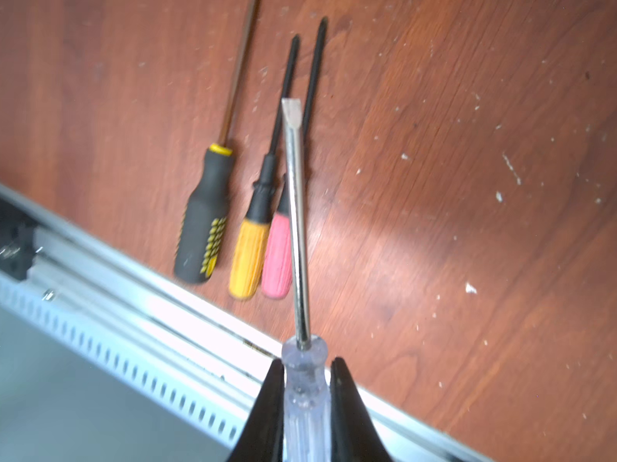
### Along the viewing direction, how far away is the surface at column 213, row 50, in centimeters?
16.3 cm

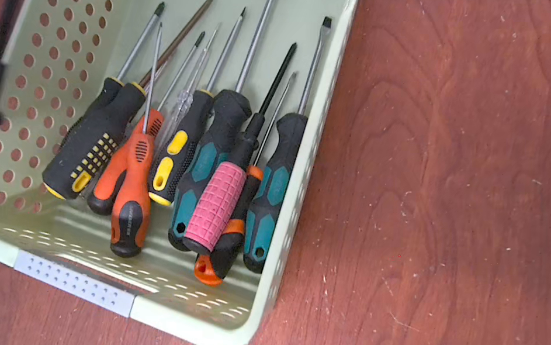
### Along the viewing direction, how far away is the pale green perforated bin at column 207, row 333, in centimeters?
18.3 cm

